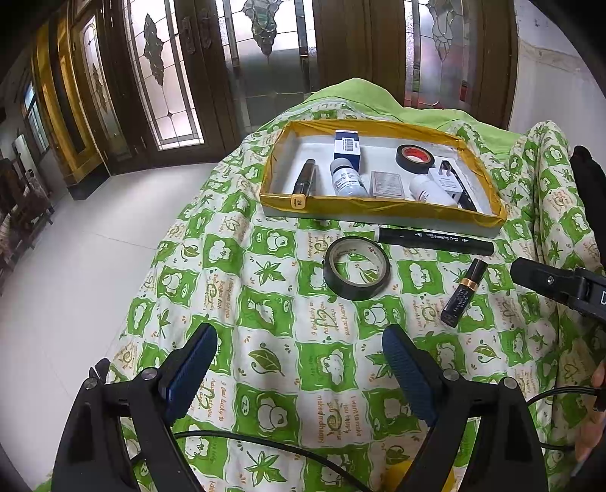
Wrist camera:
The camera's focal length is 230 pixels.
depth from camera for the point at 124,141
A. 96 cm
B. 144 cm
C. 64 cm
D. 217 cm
B
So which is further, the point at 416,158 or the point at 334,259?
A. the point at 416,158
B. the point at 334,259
A
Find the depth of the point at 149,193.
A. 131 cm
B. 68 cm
A
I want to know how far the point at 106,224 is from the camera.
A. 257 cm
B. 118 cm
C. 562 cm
B
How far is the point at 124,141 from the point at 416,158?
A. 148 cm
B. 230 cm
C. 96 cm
B
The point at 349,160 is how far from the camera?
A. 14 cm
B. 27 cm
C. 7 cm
B
